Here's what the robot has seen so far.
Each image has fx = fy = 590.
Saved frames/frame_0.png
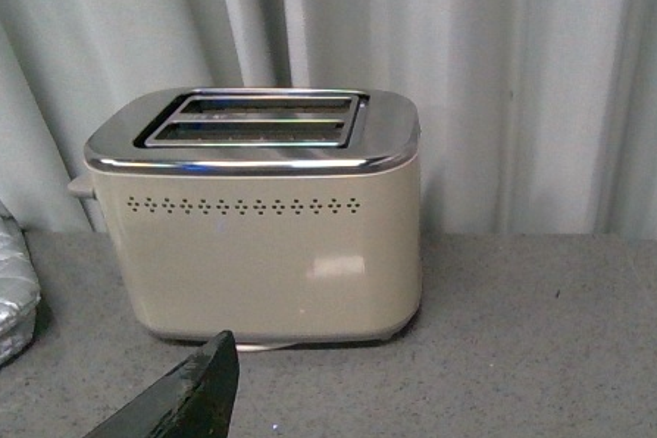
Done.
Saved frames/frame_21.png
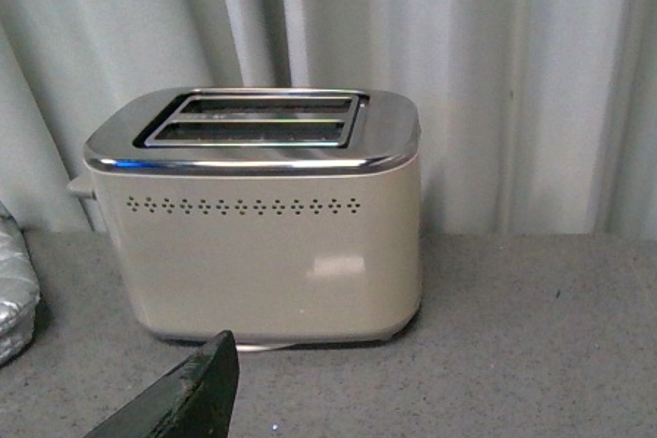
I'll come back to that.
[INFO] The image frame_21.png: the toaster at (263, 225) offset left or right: 0.12 m to the left
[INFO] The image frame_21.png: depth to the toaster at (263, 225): 0.42 m
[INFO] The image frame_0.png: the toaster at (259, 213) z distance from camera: 0.42 m
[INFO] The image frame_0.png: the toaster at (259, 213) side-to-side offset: 0.12 m to the left
